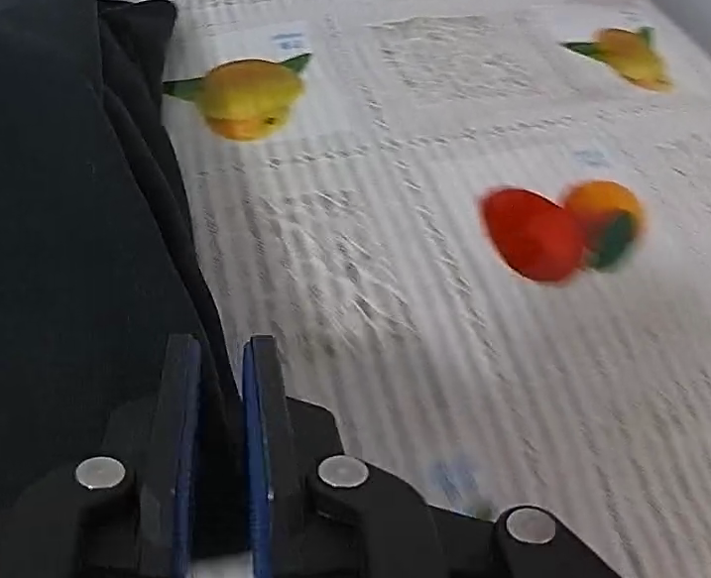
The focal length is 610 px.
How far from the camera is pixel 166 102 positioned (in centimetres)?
27.4

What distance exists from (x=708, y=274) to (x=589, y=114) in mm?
110

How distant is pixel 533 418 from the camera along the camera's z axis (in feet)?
0.66

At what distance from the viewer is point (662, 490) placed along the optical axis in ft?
0.62

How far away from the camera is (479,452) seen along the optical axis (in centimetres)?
19.3

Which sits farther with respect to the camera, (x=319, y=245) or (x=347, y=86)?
(x=347, y=86)

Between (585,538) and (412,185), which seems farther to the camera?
(412,185)

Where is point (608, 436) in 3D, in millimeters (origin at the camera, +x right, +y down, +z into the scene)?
(91, 53, 200)

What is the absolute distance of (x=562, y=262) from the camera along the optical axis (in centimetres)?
24.4

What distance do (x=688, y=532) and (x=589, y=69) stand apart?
26.1cm

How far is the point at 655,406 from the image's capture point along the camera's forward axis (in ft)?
0.69

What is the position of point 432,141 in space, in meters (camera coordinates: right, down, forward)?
(0.037, -0.067, 0.278)

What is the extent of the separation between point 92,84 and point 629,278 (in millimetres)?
223

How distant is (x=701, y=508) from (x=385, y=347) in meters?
0.14

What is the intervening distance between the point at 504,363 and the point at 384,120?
0.13 meters

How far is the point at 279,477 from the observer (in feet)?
0.28

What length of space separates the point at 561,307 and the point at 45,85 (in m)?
0.20

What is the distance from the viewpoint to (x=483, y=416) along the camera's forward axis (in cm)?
20.1

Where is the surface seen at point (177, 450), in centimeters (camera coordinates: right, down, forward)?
(-2.6, 2.5, 8.8)

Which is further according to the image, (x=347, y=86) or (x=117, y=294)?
(x=347, y=86)

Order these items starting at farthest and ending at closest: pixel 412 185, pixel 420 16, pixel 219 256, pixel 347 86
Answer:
pixel 420 16
pixel 347 86
pixel 412 185
pixel 219 256

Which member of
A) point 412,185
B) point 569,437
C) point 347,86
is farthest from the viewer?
point 347,86

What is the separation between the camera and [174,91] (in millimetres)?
279
